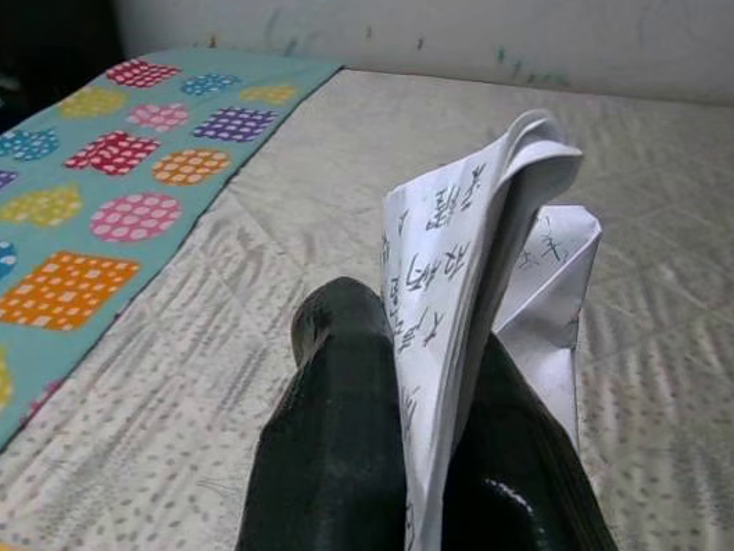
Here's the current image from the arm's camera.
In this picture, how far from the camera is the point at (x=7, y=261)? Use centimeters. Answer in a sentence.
From where the picture was taken, the point at (x=7, y=261) is about 71.9cm away.
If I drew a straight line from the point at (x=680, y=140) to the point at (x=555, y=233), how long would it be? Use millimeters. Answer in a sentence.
Between the point at (x=680, y=140) and the point at (x=555, y=233), the distance is 1088mm.
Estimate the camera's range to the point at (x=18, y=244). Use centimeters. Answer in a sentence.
The z-distance from the camera to the point at (x=18, y=244) is 75.0cm.
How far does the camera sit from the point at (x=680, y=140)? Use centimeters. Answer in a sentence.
Looking through the camera, the point at (x=680, y=140) is about 103.9cm away.
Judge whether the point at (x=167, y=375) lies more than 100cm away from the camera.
no
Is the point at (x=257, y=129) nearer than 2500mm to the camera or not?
yes
